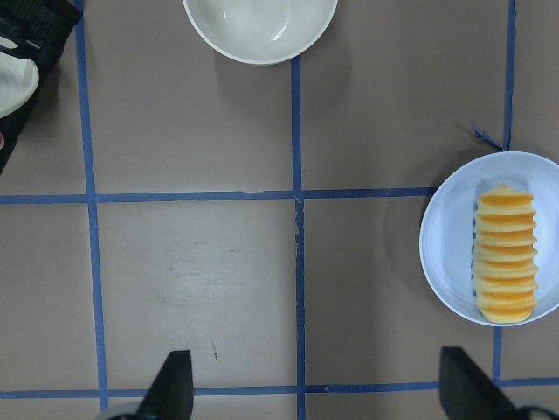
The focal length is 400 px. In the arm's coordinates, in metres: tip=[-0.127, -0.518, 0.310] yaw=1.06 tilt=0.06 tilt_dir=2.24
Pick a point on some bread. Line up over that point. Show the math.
Bread: pixel (505, 254)
Going straight down, the gripper lands at: (288, 244)
Gap right in the image ≈ 0.231 m
Gap up in the image ≈ -0.010 m
Image right, in the arm's axes = (cos(yaw), sin(yaw)) = (cos(1.06), sin(1.06)) = (0.489, 0.872)
Image up, in the arm's axes = (-sin(yaw), cos(yaw)) = (-0.872, 0.489)
Move = gap right × image right + gap up × image up = 0.231 × (0.489, 0.872) + (-0.010) × (-0.872, 0.489) = (0.122, 0.197) m
New position = tip + move = (-0.127, -0.518) + (0.122, 0.197) = (-0.005, -0.321) m
Distance to move = √(0.122² + 0.197²) = 0.232 m
Lined up before moving (within 0.02 m)? 0.232 ≥ 0.02, so no
